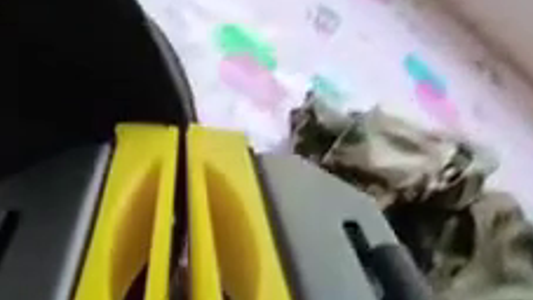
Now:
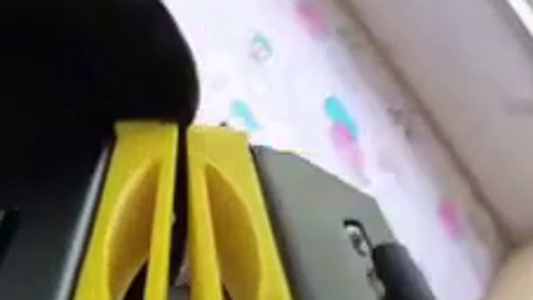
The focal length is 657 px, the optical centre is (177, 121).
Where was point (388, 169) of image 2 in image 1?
[484, 119]
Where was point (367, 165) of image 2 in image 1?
[462, 118]
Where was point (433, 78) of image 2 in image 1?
[505, 16]
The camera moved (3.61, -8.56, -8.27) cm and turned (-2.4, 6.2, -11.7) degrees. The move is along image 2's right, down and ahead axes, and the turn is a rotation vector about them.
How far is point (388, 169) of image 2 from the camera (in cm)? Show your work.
In image 1: (484, 119)
Lens distortion: too large to triangulate
Depth ≈ 202.0 cm
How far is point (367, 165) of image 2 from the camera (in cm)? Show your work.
In image 1: (462, 118)
Lens distortion: too large to triangulate
Depth ≈ 195.6 cm
